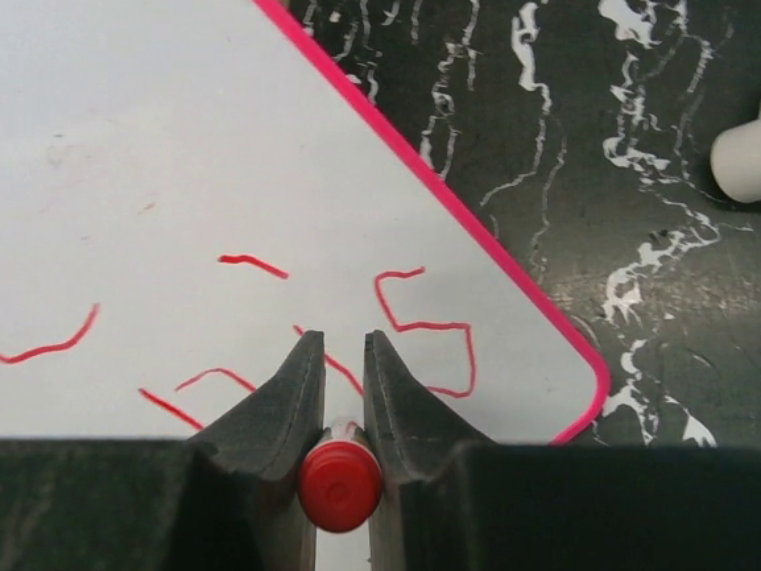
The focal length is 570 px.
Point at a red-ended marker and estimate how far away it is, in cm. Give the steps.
Location: (340, 472)
Edges: (319, 441), (359, 525)
Size in pixels = sqrt((359 - 319)^2 + (525 - 441)^2) = 93 px
Actual size: about 1.4 cm
Distance = focal length * actual size / size in pixels = 570 * 1.4 / 93 = 8.6 cm
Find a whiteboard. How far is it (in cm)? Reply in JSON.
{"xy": [111, 195], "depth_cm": 19.5}
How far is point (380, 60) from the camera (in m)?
0.350
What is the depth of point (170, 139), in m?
0.191
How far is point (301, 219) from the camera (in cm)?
20.5
